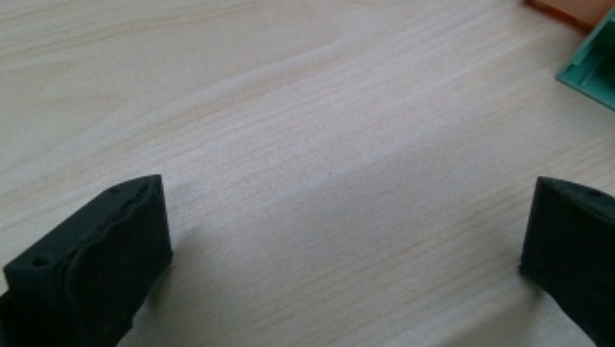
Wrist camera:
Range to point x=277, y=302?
~3.8 inches
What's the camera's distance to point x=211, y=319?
~3.7 inches
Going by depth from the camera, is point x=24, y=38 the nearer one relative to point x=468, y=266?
no
